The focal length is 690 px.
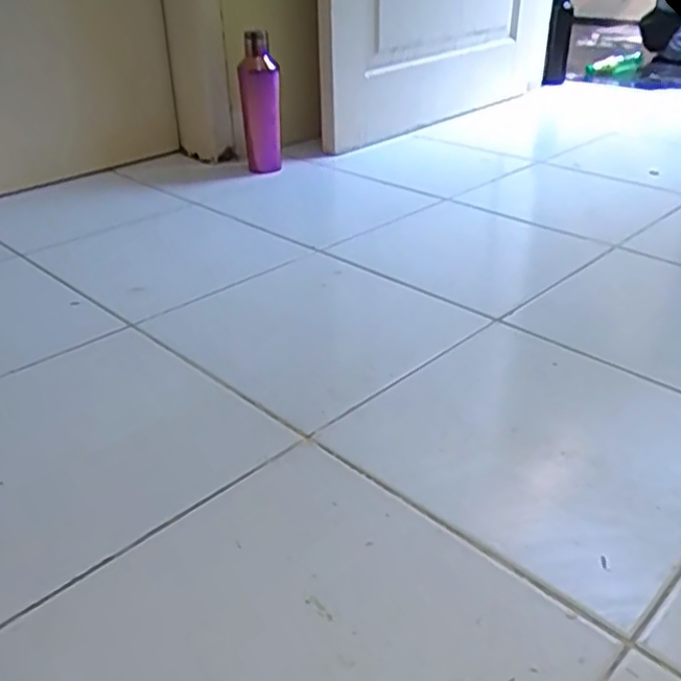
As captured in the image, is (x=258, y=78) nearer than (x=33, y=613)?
No

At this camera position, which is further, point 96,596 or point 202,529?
point 202,529

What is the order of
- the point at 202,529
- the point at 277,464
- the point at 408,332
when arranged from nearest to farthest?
the point at 202,529, the point at 277,464, the point at 408,332

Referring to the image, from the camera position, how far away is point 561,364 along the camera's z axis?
0.713 meters

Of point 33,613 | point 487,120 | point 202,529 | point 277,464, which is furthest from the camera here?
point 487,120

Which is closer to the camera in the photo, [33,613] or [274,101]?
[33,613]

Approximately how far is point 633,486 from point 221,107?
3.092 feet

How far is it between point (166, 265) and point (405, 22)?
0.682 meters

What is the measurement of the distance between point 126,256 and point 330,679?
87.5 centimetres

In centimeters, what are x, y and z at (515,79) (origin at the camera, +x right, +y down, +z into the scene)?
(44.7, -66.6, 175.7)

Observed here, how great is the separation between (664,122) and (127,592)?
1937 millimetres

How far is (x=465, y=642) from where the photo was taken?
434 mm

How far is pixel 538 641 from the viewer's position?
43.7cm

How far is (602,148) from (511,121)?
1.586 ft

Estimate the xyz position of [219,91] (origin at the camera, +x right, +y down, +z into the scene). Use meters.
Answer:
(-0.211, -0.437, 1.206)

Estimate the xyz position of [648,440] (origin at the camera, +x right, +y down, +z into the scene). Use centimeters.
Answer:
(27.1, 8.8, 60.6)

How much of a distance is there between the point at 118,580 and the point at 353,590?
0.164 metres

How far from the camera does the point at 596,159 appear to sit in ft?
4.135

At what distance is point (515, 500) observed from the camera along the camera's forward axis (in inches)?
21.57

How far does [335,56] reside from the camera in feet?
4.067

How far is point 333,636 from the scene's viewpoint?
0.441 m

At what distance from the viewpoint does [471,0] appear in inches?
58.53

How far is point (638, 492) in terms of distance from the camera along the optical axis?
550 millimetres
